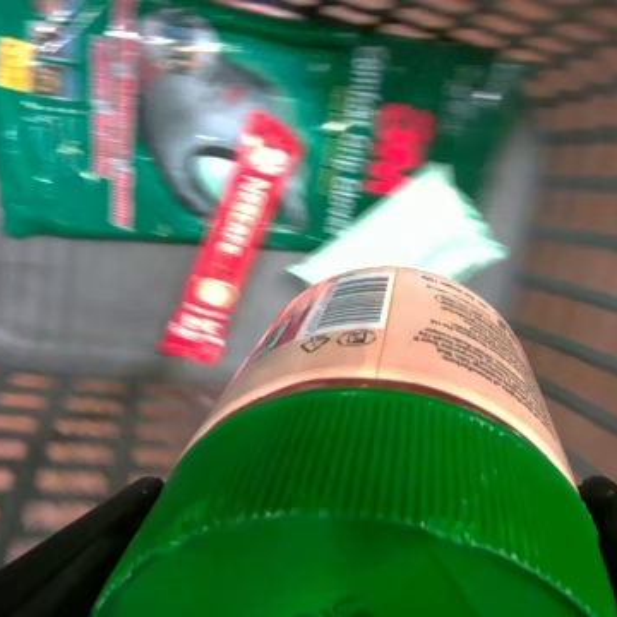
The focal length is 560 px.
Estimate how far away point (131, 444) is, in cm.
26.9
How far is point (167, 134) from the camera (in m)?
0.29
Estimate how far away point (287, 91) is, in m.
0.30
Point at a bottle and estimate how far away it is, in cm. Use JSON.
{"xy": [371, 497], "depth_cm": 5.8}
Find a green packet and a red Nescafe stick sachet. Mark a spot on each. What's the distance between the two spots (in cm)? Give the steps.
Green packet: pixel (127, 83), depth ~ 27.3 cm
Red Nescafe stick sachet: pixel (268, 148), depth ~ 31.2 cm
Difference in the image plane ~ 6.6 cm
Depth difference = 31.2 - 27.3 = 3.9 cm
Straight-line distance = sqrt(difference in the image plane**2 + depth difference**2) = sqrt(6.6**2 + 3.9**2) = 7.7 cm
